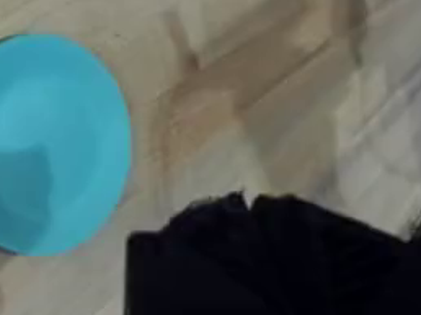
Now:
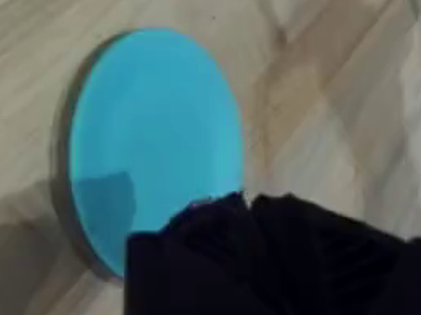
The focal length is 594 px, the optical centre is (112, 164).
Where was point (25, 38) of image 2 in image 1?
out of view
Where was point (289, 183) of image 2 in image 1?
[188, 192]
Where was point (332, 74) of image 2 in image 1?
[248, 102]
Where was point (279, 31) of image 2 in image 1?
[191, 56]
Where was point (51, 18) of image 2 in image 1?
out of view
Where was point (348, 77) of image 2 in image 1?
[268, 108]
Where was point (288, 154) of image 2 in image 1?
[189, 165]
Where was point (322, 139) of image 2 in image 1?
[231, 159]
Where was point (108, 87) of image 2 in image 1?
out of view
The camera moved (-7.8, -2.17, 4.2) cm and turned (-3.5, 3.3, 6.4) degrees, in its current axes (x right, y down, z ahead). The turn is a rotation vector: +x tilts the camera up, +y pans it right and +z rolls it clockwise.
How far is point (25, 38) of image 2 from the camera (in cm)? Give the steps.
In image 1: out of view, so can't triangulate
Depth ≈ 22.2 cm
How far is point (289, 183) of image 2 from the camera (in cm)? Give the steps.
In image 1: (188, 192)
Lens distortion: small
Corrected for the turn = (188, 192) rotated by (3.5, -3.3, -6.4) degrees = (154, 149)
Shift in x = 154 - 289 = -135 px
Pixels from centre = 154 - 112 = 42 px
Depth = (focal length × move right - pixels from centre × move ahead) / shift = (594 × (-7.8) - 42 × 4.2) / (-135) = (-4633.2 - 176.4) / (-135) = -4809.6 / (-135) = 35.6 cm
